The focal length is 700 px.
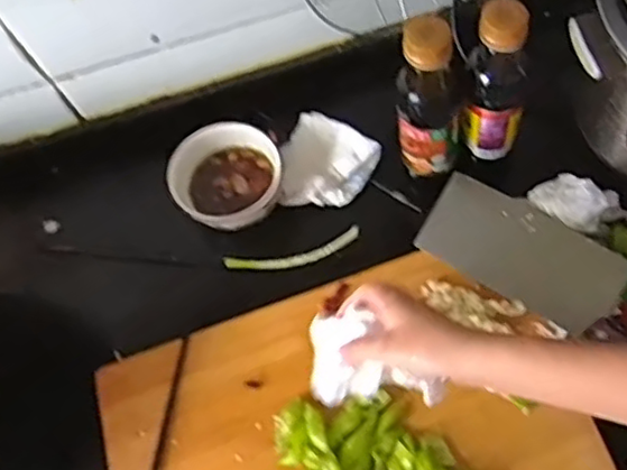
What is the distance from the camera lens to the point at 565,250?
708mm

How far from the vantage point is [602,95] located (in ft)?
2.21

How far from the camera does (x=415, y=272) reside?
72.7 cm

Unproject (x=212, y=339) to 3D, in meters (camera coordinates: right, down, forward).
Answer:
(-0.097, 0.103, 0.746)

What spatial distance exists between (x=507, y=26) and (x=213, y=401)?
45.1 centimetres

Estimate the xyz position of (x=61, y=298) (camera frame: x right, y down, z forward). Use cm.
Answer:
(-30.7, 7.6, 95.2)

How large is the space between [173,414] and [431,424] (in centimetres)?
24.8

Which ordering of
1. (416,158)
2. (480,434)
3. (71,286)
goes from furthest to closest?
(71,286) > (416,158) > (480,434)

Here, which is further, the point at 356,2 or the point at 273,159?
the point at 273,159

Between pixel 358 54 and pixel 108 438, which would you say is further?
pixel 358 54

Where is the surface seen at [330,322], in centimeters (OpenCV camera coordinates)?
(1.7, 7.3, 60.7)

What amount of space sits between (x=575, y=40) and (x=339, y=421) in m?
0.42

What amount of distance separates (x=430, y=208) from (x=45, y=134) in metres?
0.44

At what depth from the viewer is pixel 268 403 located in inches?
28.05

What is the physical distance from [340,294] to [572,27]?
35.5cm

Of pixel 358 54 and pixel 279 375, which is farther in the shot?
pixel 358 54

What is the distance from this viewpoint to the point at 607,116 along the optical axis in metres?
0.69

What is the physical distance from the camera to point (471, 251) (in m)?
0.75

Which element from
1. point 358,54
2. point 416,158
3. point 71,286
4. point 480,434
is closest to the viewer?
point 480,434

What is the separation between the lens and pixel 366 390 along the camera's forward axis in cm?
55.7

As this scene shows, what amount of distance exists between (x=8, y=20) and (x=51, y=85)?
10.2 centimetres

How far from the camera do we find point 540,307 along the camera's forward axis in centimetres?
72.9

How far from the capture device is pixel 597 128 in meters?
0.72
